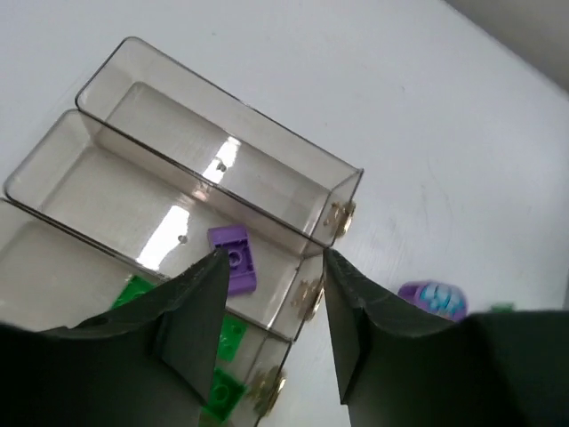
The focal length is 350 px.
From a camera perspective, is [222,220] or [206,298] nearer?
[206,298]

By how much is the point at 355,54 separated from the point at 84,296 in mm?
385

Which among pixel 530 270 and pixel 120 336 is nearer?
pixel 120 336

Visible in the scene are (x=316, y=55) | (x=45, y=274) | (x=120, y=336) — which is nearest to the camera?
(x=120, y=336)

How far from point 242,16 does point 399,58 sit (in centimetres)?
20.2

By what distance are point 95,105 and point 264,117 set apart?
0.15 metres

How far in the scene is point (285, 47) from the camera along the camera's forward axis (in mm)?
390

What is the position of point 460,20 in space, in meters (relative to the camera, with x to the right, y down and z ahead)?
(0.247, -0.280, 0.489)

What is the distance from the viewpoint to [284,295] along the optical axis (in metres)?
0.33

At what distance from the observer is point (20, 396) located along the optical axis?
4.0 centimetres

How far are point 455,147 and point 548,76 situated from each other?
0.24 metres

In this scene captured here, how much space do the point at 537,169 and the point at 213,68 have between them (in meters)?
0.44

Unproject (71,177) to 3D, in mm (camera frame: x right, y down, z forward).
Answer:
(-184, -35, 294)

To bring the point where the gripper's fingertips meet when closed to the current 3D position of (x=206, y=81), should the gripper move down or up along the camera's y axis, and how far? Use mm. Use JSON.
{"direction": "up", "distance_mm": 131}

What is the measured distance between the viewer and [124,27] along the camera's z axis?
33.7 cm

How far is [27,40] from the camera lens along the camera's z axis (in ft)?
1.01

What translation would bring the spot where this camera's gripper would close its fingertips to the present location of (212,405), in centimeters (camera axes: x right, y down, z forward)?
(-5.2, 12.9, 11.9)

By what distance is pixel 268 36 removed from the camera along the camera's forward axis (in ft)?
1.27

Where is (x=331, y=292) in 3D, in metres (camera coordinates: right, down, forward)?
(0.015, 0.026, 0.121)

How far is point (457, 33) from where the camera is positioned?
0.48m

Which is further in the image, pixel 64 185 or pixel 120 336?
pixel 64 185

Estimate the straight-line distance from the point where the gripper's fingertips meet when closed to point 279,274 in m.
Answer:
0.18

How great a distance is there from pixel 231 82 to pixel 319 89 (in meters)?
0.10

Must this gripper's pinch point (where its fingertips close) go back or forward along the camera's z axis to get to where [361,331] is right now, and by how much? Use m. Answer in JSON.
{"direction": "back", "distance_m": 0.077}

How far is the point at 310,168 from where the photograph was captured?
366mm

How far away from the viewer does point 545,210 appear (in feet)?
1.50

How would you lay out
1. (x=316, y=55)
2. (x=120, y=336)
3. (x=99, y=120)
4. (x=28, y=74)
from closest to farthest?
(x=120, y=336), (x=99, y=120), (x=28, y=74), (x=316, y=55)
